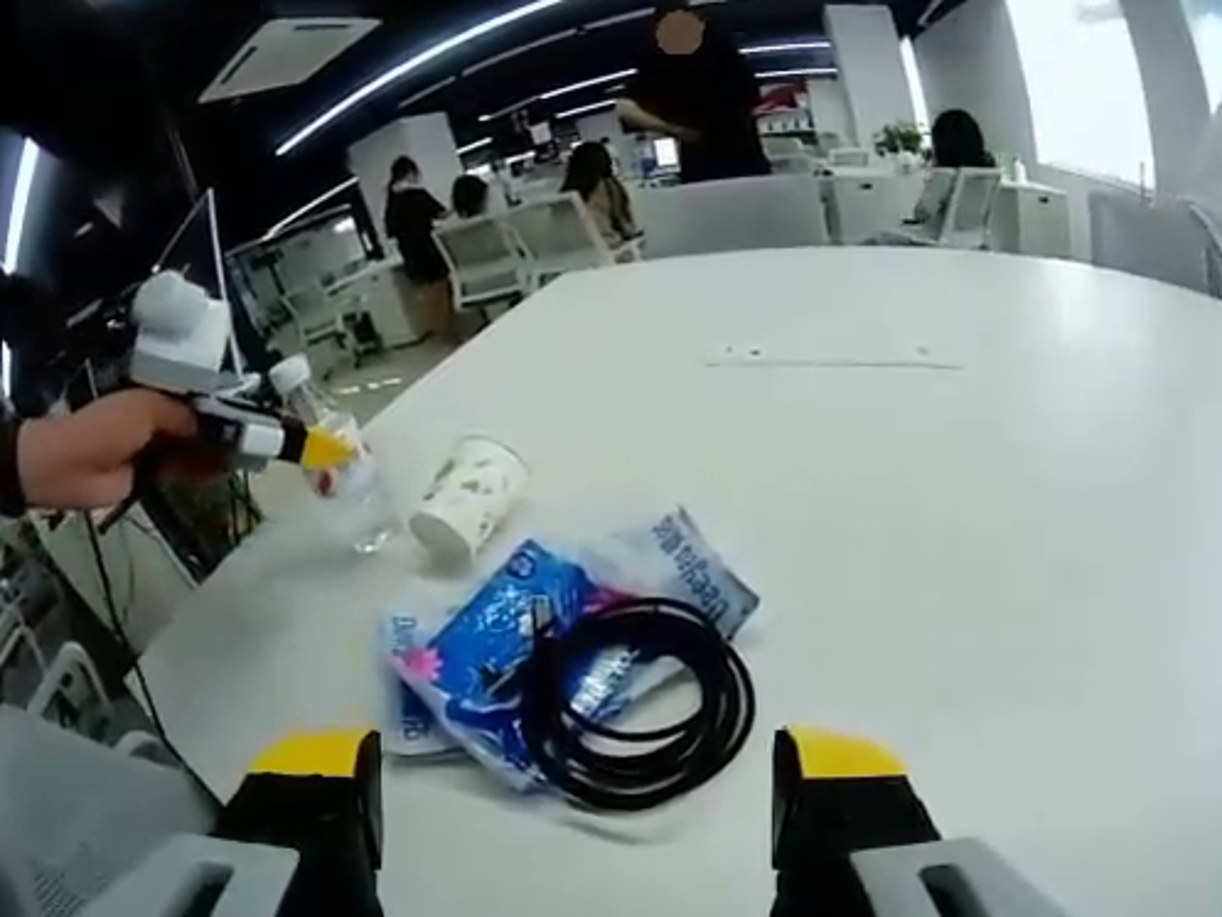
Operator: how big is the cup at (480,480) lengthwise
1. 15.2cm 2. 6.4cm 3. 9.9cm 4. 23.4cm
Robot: 3
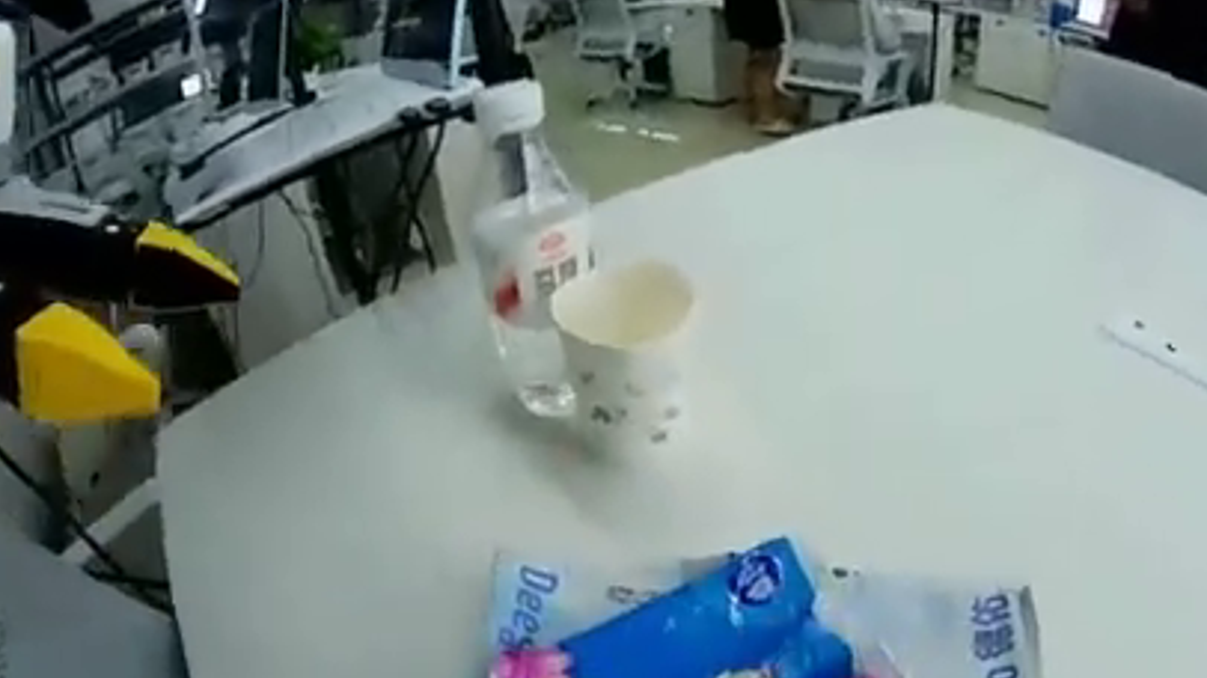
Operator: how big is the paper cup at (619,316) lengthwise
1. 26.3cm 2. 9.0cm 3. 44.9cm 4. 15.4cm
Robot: 2
